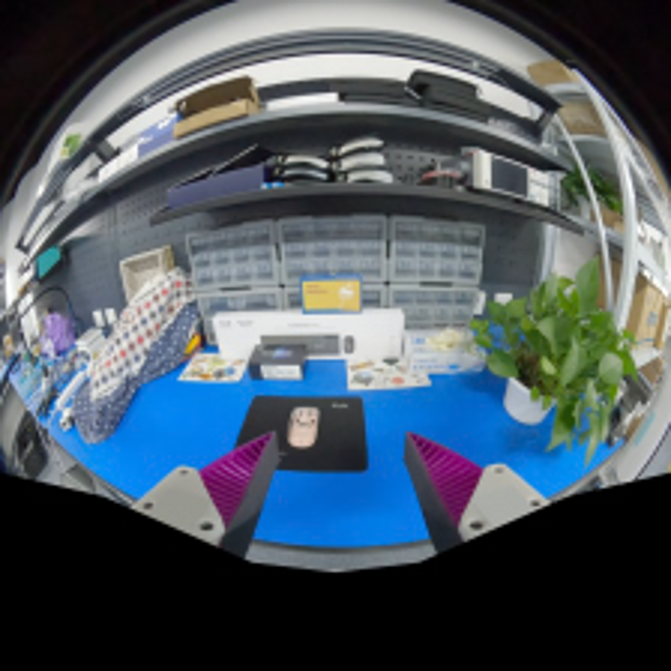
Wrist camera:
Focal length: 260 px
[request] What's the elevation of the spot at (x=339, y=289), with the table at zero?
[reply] 20.9 centimeters
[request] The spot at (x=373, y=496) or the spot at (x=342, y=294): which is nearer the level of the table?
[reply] the spot at (x=373, y=496)
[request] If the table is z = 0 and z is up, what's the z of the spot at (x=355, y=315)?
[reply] 13.6 centimeters
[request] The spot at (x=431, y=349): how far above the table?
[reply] 6.7 centimeters
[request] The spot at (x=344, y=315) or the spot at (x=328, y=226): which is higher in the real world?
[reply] the spot at (x=328, y=226)
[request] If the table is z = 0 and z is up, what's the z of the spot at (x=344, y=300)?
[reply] 18.1 centimeters
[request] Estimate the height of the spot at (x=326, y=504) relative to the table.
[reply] 0.0 centimeters
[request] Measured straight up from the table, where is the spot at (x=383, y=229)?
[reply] 35.3 centimeters
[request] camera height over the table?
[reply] 41.6 centimeters
